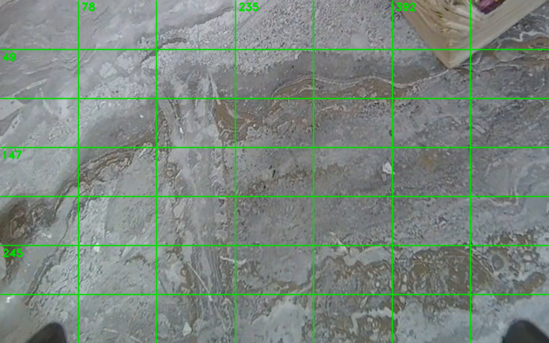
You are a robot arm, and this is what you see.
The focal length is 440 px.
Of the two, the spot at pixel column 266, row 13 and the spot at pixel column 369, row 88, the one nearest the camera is the spot at pixel column 369, row 88.
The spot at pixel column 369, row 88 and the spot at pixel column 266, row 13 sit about 3.5 inches from each other.
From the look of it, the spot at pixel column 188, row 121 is 11.5 inches from the camera.
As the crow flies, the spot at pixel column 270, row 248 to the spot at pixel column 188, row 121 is 3.8 inches.
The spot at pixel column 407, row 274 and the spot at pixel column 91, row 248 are 8.1 inches apart.
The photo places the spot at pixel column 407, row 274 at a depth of 8.8 inches.
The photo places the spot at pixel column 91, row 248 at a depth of 12.2 inches.
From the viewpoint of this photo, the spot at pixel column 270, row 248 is 10.0 inches away.
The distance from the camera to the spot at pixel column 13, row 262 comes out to 13.3 inches.
